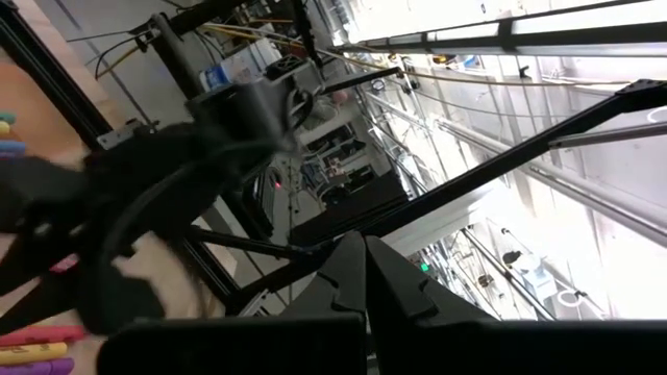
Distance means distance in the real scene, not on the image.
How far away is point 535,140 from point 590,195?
2872mm

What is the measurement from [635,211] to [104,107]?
3.447 m

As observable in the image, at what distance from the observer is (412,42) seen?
10.979 feet

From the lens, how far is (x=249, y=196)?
1.078m

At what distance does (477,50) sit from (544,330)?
2.652 meters

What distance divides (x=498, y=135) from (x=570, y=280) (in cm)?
184.5

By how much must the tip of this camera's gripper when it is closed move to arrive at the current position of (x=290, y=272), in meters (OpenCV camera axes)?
(-0.114, 0.163, 0.642)

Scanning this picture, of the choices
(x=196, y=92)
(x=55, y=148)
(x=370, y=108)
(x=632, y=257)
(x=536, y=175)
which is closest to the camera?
(x=55, y=148)

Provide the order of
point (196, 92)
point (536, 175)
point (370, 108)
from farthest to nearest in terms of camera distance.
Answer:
point (370, 108) > point (536, 175) > point (196, 92)

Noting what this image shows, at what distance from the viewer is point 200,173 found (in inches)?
8.60

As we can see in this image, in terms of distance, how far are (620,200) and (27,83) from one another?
3.600 m

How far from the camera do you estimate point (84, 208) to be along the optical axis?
0.214m

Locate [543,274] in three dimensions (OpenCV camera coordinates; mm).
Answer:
(2556, 1036, 4138)

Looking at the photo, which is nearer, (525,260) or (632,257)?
(632,257)

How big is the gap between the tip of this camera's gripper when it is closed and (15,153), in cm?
56.0

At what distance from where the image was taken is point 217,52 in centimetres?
112.8

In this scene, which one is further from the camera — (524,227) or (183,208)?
(524,227)

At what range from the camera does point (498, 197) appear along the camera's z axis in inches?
154.49

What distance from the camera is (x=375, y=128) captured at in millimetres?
4847

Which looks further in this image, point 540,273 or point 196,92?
point 540,273

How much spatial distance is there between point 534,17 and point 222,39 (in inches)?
64.17

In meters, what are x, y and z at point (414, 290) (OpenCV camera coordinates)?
(0.016, 0.020, 0.069)

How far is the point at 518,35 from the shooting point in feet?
6.036

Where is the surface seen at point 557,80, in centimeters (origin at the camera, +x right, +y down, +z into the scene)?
(184.5, -92.2, 279.8)

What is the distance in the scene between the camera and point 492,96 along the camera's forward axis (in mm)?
3666

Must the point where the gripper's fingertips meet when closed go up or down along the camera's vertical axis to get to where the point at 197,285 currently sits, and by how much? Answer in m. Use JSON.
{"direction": "down", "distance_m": 0.184}

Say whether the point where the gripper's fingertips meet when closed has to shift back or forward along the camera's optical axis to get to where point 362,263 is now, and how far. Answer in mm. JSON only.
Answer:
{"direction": "back", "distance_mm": 26}
